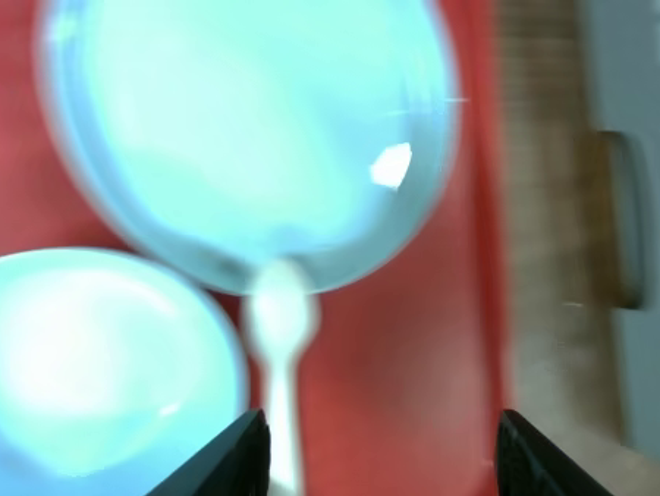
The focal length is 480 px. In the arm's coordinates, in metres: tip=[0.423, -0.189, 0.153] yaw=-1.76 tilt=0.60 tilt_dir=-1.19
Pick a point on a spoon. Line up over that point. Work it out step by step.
Spoon: at (279, 305)
Going straight down, the gripper lands at: (225, 296)
Offset right in the picture ≈ 0.020 m
Offset up in the picture ≈ -0.002 m
Picture right, in the arm's axes = (cos(yaw), sin(yaw)) = (cos(-1.76), sin(-1.76)) = (-0.188, -0.982)
Picture up, in the arm's axes = (-sin(yaw), cos(yaw)) = (0.982, -0.188)
Move = offset right × picture right + offset up × picture up = 0.020 × (-0.188, -0.982) + (-0.002) × (0.982, -0.188) = (-0.006, -0.019) m
New position = tip + move = (0.423, -0.189) + (-0.006, -0.019) = (0.417, -0.208) m
Length of the move = √((-0.006)² + (-0.019)²) = 0.01992 m
Lined up already (within 0.02 m)? 0.01992 < 0.02, so yes
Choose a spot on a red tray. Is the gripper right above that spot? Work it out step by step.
Red tray: at (404, 367)
Going straight down, the gripper lands at: (225, 296)
Offset right in the picture ≈ 0.108 m
Offset up in the picture ≈ -0.059 m
Picture right, in the arm's axes = (cos(yaw), sin(yaw)) = (cos(-1.76), sin(-1.76)) = (-0.188, -0.982)
Picture up, in the arm's axes = (-sin(yaw), cos(yaw)) = (0.982, -0.188)
Move = offset right × picture right + offset up × picture up = 0.108 × (-0.188, -0.982) + (-0.059) × (0.982, -0.188) = (-0.078, -0.095) m
New position = tip + move = (0.423, -0.189) + (-0.078, -0.095) = (0.345, -0.284) m
Length of the move = √((-0.078)² + (-0.095)²) = 0.123 m
Lined up (within 0.02 m)? 0.123 ≥ 0.02, so no
